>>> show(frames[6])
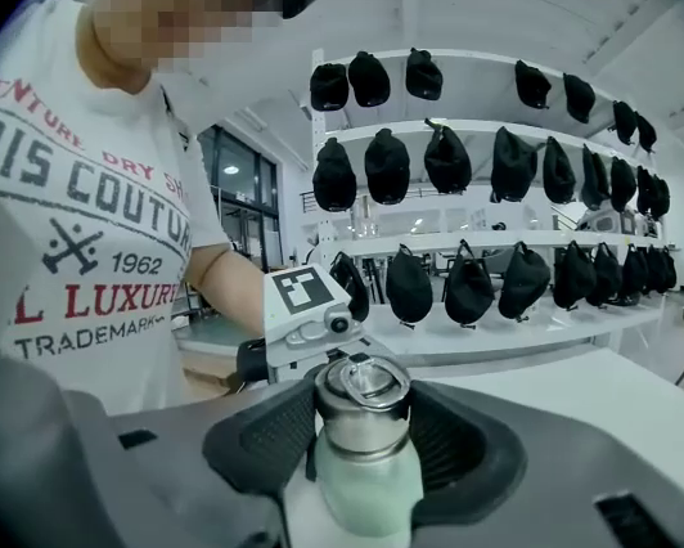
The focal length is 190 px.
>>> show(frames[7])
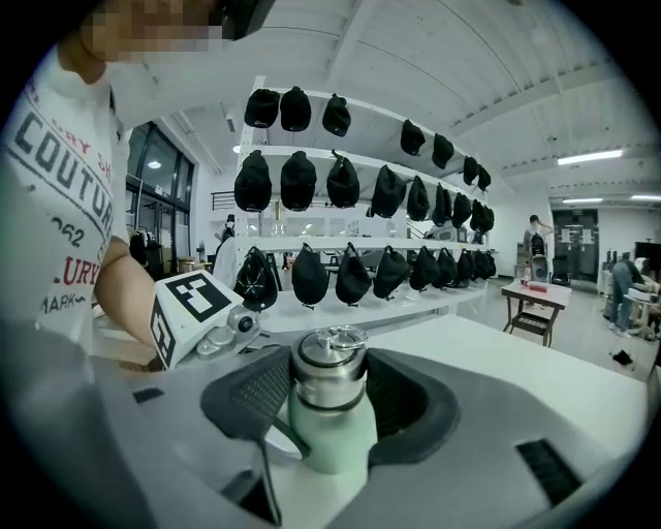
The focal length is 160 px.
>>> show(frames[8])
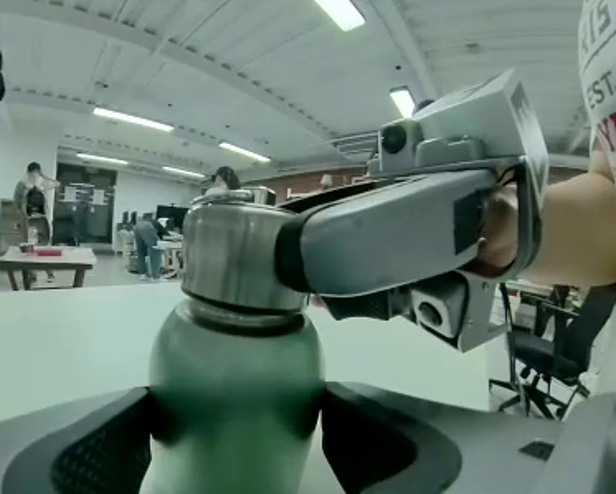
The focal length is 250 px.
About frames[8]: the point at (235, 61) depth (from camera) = 2.44 m
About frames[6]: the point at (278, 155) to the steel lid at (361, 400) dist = 6.44 m
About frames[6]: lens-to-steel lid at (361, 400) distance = 0.09 m
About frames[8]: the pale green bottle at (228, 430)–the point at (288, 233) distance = 0.07 m
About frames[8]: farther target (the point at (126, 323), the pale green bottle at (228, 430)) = The point at (126, 323)
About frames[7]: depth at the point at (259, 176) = 0.48 m
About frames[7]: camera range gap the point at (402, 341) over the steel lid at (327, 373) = 0.23 m
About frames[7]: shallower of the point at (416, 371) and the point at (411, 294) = The point at (416, 371)
